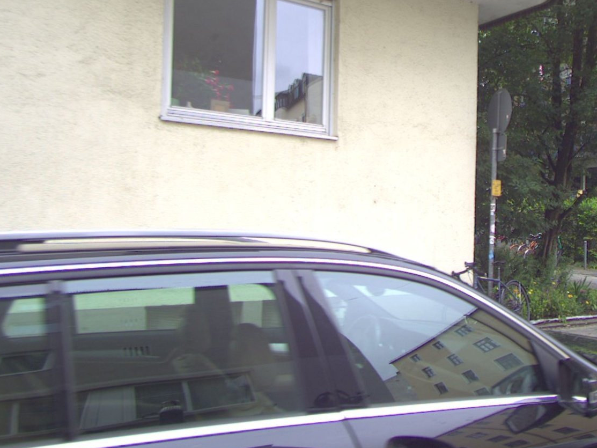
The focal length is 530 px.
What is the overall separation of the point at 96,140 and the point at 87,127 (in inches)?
5.0

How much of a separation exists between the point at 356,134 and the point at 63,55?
2950mm

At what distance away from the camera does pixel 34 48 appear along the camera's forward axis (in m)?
4.84

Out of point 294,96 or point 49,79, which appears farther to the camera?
point 294,96

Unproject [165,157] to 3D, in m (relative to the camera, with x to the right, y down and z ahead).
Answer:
(-1.24, -0.61, 5.24)

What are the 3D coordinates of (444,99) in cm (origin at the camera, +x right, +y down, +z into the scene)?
(186, -153, 653)

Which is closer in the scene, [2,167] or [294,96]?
[2,167]

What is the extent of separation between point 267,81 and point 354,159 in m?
1.26

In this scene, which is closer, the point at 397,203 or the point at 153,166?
the point at 153,166

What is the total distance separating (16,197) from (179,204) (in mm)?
1317

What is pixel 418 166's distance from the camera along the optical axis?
6.37m

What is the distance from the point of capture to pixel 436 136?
6467mm

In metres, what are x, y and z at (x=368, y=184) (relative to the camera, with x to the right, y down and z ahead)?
(0.82, -0.45, 6.09)

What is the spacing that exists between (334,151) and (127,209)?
87.6 inches

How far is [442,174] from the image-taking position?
21.4 feet

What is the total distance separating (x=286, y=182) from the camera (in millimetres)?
5702

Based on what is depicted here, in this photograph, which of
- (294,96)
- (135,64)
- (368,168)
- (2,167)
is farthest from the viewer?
(294,96)

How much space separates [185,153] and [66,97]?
1075 mm

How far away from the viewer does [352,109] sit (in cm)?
602

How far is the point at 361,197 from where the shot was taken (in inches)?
238

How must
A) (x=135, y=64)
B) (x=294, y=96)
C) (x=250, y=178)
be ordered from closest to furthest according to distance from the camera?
1. (x=135, y=64)
2. (x=250, y=178)
3. (x=294, y=96)

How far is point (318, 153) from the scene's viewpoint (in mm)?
5837

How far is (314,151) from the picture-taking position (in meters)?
5.84
